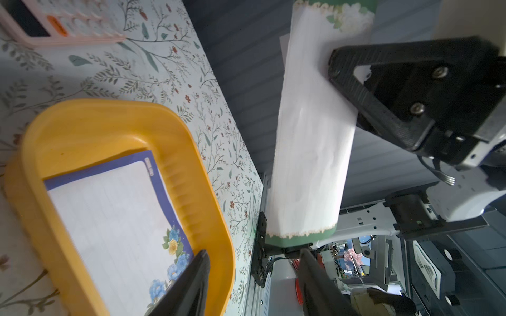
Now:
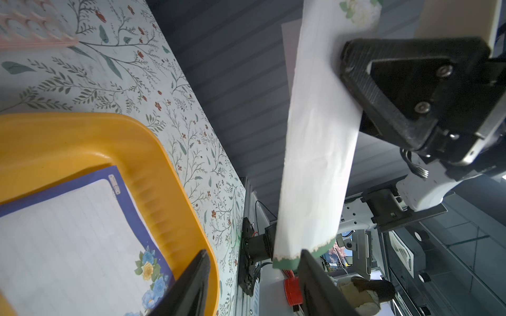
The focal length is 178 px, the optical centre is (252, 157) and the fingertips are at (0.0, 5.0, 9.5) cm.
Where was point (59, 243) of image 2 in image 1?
[106, 211]
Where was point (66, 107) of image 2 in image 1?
[114, 95]
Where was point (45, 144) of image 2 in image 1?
[98, 127]
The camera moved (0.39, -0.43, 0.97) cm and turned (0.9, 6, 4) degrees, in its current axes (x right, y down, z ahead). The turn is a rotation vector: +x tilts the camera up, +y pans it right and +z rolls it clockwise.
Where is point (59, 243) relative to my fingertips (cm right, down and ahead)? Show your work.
Same point in image 1: (106, 211)
Lens distortion: small
With the camera's turn undone = (106, 211) rotated by (-0.9, -6, -4) degrees = (76, 231)
Parallax in x = 76 - 59 = 17 px
Pixels from centre = 76 - 252 = -176 px
Depth = (focal length * move right - pixels from centre * move ahead) / parallax = (178 * 0.39 - (-176) * 0.97) / 17 = (69.42 - (-170.72)) / 17 = 240.14 / 17 = 14.1 cm
Right of the camera ≈ -15.4 cm
Down from the camera ≈ 6.4 cm
From the fingertips = (right, down, depth) - fingertips = (-15.4, 6.4, 14.1) - (0.0, 5.0, 9.5) = (-15.4, 1.4, 4.6) cm
Between the fingers? no
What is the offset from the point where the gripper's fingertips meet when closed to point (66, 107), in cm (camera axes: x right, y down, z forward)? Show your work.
Same point in image 1: (114, 95)
Lens distortion: small
With the camera's turn undone = (114, 95) rotated by (-0.9, -6, -4) degrees = (78, 104)
Parallax in x = 78 - 66 = 12 px
Pixels from centre = 78 - 252 = -174 px
Depth = (focal length * move right - pixels from centre * move ahead) / parallax = (178 * 0.39 - (-174) * 0.97) / 12 = (69.42 - (-168.78)) / 12 = 238.2 / 12 = 19.8 cm
Right of the camera ≈ -20.8 cm
Down from the camera ≈ -5.3 cm
From the fingertips = (right, down, depth) - fingertips = (-20.8, -5.3, 19.8) - (0.0, 5.0, 9.5) = (-20.8, -10.3, 10.3) cm
Between the fingers? no
